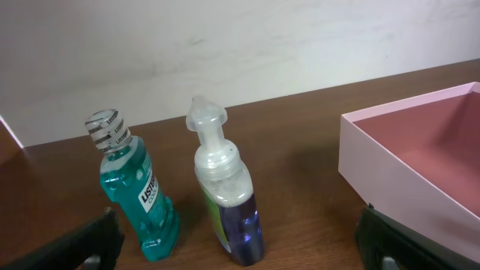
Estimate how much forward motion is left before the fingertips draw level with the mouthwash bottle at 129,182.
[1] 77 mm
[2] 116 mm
2
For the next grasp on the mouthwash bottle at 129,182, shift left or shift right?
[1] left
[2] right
1
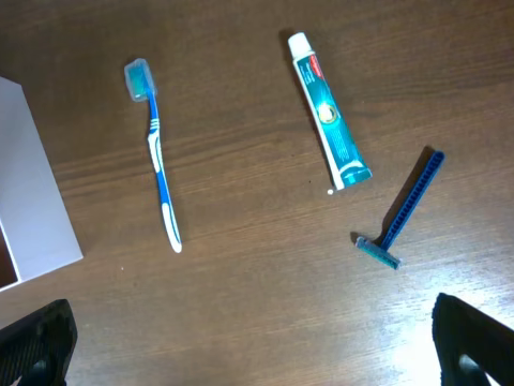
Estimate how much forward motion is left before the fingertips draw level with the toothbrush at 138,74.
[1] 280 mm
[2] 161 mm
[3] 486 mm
1
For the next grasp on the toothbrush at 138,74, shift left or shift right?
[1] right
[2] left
2
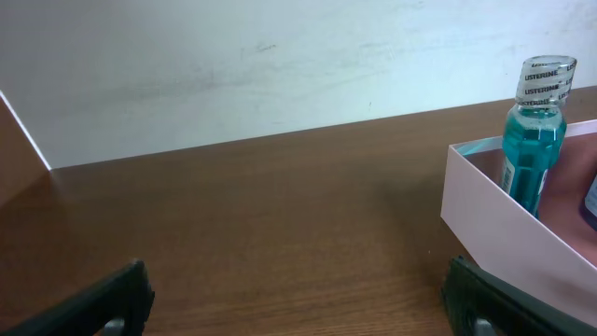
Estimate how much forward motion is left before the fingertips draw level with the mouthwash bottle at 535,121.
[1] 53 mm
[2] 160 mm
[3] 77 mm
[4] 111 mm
2
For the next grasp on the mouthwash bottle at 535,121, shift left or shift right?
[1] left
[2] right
2
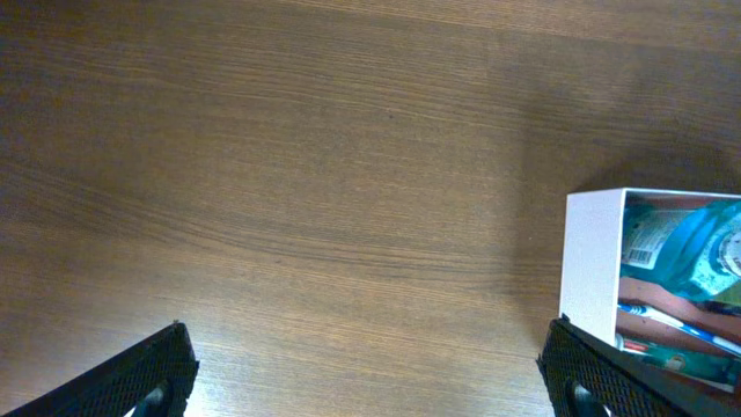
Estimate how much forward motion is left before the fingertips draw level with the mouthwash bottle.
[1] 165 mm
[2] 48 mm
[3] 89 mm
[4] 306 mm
1
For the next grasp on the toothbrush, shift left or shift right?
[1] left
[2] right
2
